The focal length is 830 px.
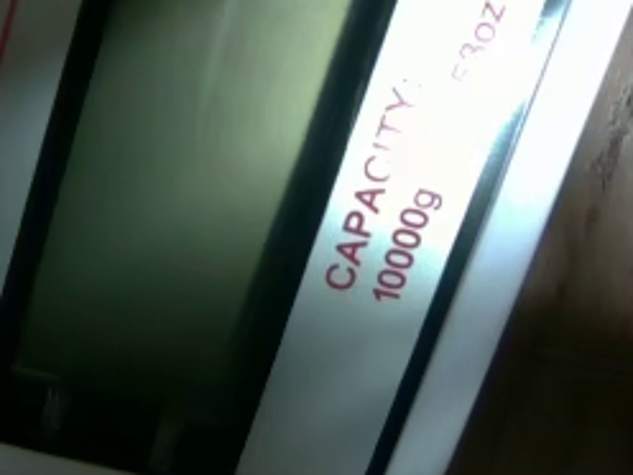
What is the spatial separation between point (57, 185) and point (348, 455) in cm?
3.7

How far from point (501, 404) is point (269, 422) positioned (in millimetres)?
31

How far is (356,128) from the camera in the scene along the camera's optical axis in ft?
0.238

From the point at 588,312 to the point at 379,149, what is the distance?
0.120 feet

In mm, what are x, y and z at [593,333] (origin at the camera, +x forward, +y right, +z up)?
(95, 32, -11)

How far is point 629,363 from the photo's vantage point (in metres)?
0.095

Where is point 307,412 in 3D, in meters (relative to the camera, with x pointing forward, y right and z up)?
(0.080, -0.001, -0.016)

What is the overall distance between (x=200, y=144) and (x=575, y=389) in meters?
0.053

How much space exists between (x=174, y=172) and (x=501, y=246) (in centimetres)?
3.1

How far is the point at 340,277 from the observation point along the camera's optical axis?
0.077 meters

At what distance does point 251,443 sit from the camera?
81 mm

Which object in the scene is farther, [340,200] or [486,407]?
[486,407]

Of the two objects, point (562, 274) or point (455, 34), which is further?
point (562, 274)

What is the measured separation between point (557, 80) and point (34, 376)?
0.177 ft

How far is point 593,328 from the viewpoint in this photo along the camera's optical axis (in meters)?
0.094

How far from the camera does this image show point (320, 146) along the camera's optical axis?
0.073 m

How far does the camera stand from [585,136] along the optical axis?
0.289ft

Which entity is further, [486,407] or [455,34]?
[486,407]

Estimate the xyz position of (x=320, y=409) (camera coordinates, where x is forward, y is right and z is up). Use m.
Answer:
(0.080, 0.000, -0.016)

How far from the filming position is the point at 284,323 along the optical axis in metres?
0.078

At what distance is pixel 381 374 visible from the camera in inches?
3.14
